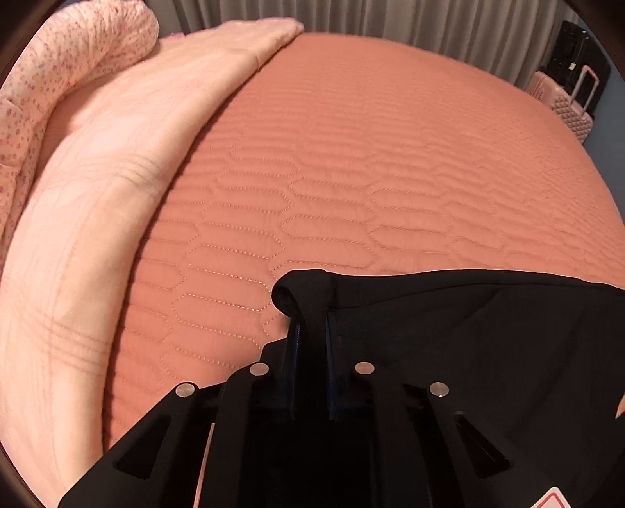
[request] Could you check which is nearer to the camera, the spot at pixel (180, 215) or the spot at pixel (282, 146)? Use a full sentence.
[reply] Of the spot at pixel (180, 215) and the spot at pixel (282, 146), the camera is closer to the spot at pixel (180, 215).
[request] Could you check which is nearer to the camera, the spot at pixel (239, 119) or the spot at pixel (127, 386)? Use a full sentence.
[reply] Of the spot at pixel (239, 119) and the spot at pixel (127, 386), the camera is closer to the spot at pixel (127, 386).
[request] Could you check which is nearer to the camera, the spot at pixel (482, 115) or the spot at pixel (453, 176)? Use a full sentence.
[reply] Of the spot at pixel (482, 115) and the spot at pixel (453, 176), the camera is closer to the spot at pixel (453, 176).
